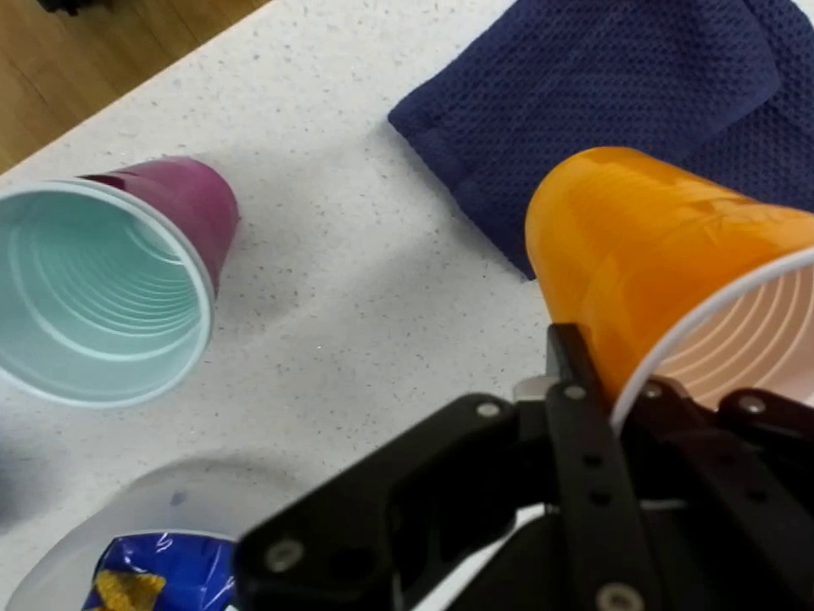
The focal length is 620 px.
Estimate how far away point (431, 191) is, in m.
0.358
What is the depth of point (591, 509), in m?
0.087
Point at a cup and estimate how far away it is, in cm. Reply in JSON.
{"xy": [88, 255], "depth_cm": 30.0}
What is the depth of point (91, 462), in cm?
41.1
